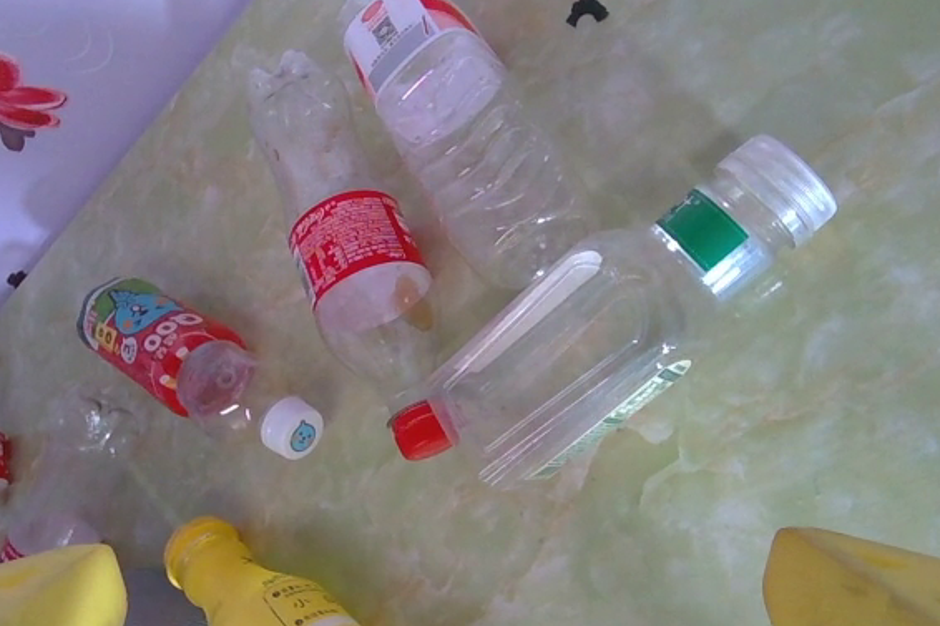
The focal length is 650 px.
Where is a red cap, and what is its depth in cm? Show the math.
Pixel: (419, 434)
Opposite edges: (407, 409), (430, 455)
Span in pixels = sqrt((430 - 407)**2 + (455 - 409)**2) = 51 px
Real span ~ 2.4 cm
Distance from the camera = focal length * real span / span in pixels = 650 * 2.4 / 51 = 30.6 cm
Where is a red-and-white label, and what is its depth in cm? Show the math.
Pixel: (356, 231)
Opposite edges: (297, 261), (404, 220)
Span in pixels = sqrt((404 - 297)**2 + (261 - 220)**2) = 115 px
Real span ~ 5.7 cm
Distance from the camera = focal length * real span / span in pixels = 650 * 5.7 / 115 = 32.2 cm
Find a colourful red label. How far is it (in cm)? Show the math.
Pixel: (138, 329)
Opposite edges: (125, 373), (178, 304)
Span in pixels = sqrt((178 - 125)**2 + (373 - 304)**2) = 87 px
Real span ~ 5.3 cm
Distance from the camera = focal length * real span / span in pixels = 650 * 5.3 / 87 = 39.6 cm
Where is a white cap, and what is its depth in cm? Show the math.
Pixel: (289, 429)
Opposite edges: (268, 412), (316, 444)
Span in pixels = sqrt((316 - 268)**2 + (444 - 412)**2) = 58 px
Real span ~ 3.3 cm
Distance from the camera = focal length * real span / span in pixels = 650 * 3.3 / 58 = 37.0 cm
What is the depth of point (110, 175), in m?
0.570
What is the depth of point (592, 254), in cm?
25.7
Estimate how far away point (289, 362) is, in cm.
40.4
